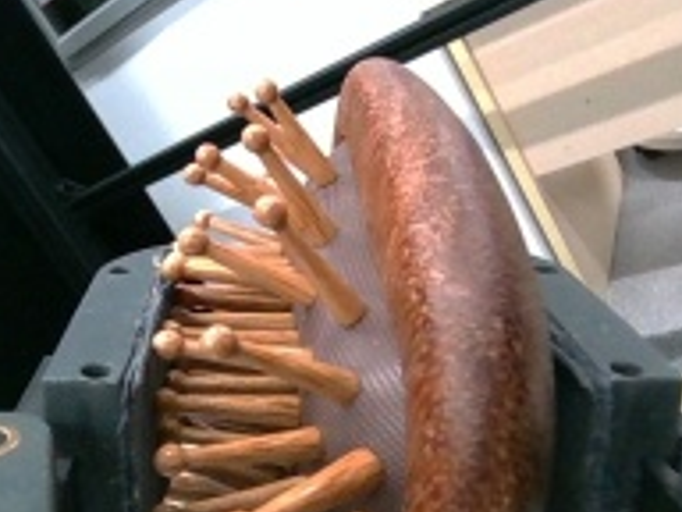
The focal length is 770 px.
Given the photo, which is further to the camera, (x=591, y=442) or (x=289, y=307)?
(x=289, y=307)

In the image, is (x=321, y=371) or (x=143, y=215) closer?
(x=321, y=371)

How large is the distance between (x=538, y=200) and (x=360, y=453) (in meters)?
1.391

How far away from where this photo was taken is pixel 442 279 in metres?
0.078

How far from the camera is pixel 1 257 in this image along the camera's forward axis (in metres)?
1.426

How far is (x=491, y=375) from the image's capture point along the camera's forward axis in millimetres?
73

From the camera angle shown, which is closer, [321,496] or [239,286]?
[321,496]

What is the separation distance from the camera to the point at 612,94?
129.3 centimetres

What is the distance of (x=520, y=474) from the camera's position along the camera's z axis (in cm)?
7.2

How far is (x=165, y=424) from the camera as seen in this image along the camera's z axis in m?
0.090

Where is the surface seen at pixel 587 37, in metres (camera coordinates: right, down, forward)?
(0.380, -0.340, 1.251)

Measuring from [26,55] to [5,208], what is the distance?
296 mm

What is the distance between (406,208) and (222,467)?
3.6cm

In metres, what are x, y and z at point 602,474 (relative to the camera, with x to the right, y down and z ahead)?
(0.028, 0.023, 0.085)

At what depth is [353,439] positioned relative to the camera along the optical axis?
0.283ft

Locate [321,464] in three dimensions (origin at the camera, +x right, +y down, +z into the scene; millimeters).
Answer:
(-2, 24, 90)

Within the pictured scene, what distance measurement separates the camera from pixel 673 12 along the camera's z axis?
3.914 ft

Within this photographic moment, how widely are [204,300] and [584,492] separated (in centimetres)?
5.6

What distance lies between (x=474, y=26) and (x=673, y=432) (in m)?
0.925

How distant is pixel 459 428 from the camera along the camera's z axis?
7.2 centimetres

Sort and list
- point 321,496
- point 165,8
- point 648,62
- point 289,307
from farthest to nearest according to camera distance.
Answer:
point 165,8 → point 648,62 → point 289,307 → point 321,496

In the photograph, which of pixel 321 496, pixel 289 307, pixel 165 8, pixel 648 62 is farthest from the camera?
pixel 165 8

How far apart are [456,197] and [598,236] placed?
161.7 cm
